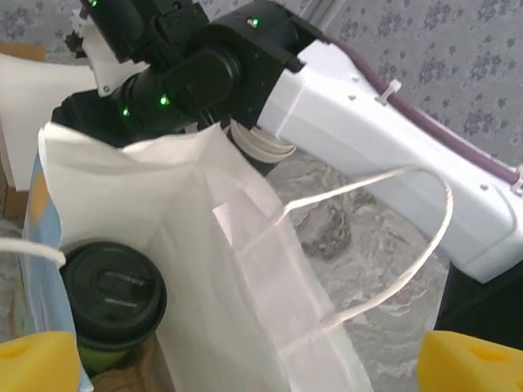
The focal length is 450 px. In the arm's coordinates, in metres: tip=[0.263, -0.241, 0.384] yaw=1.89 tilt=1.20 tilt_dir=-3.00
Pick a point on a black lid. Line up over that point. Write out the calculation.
Black lid: pixel (114, 285)
Spot straight below the gripper: below the image
Error right in the image ≈ -0.004 m
Error up in the image ≈ 0.129 m
Image right, in the arm's axes = (cos(yaw), sin(yaw)) = (cos(1.89), sin(1.89)) = (-0.314, 0.949)
Image up, in the arm's axes = (-sin(yaw), cos(yaw)) = (-0.949, -0.314)
Move = error right × image right + error up × image up = -0.004 × (-0.314, 0.949) + 0.129 × (-0.949, -0.314) = (-0.121, -0.044) m
New position = tip + move = (0.263, -0.241) + (-0.121, -0.044) = (0.142, -0.285) m
Distance to move = √((-0.121)² + (-0.044)²) = 0.129 m
Lined up before moving (within 0.02 m)? 0.129 ≥ 0.02, so no
